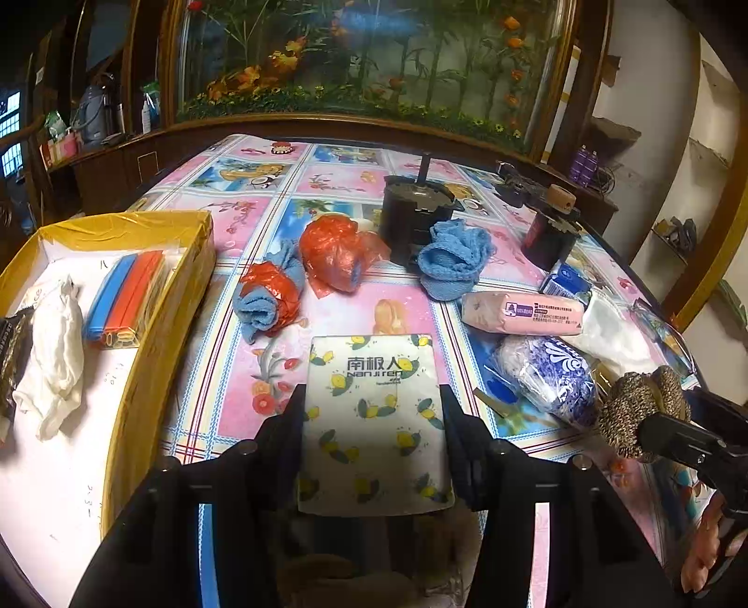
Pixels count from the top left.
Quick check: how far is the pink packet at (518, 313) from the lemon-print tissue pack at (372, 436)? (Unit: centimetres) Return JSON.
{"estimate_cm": 11.0}

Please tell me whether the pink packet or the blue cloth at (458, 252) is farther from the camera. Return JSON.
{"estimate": "blue cloth"}

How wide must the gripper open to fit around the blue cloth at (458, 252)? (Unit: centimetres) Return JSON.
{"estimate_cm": 4.4}

